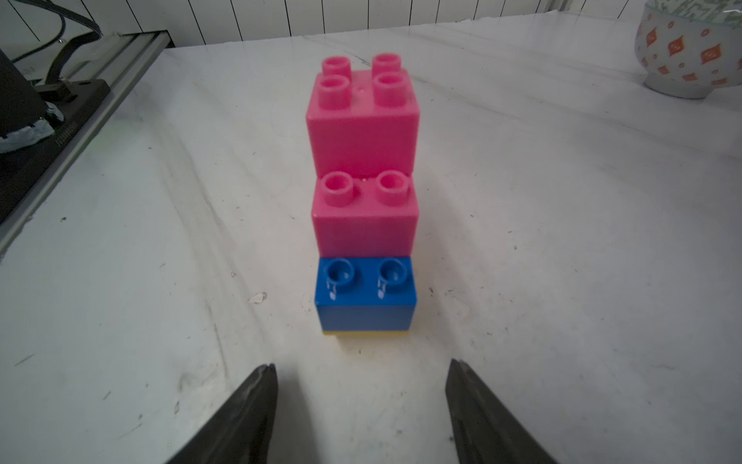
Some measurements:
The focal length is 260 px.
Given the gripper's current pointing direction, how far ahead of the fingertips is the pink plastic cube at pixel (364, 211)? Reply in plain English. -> Projected onto the approach axis, the distance from the fingertips to the pink plastic cube at pixel (364, 211) comes to 8 mm.
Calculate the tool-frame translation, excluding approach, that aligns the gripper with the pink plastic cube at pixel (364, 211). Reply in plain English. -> Aligning the claw with the pink plastic cube at pixel (364, 211) in the tool frame takes 1 mm right and 59 mm up.
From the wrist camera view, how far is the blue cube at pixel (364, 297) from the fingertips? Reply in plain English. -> The Euclidean distance from the gripper fingertips to the blue cube at pixel (364, 297) is 35 mm.
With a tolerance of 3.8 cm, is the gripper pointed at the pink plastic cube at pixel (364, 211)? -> No
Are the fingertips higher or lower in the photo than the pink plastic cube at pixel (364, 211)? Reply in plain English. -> The fingertips are lower in the photo.
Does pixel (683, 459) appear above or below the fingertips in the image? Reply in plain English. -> In the image, pixel (683, 459) is below the fingertips.
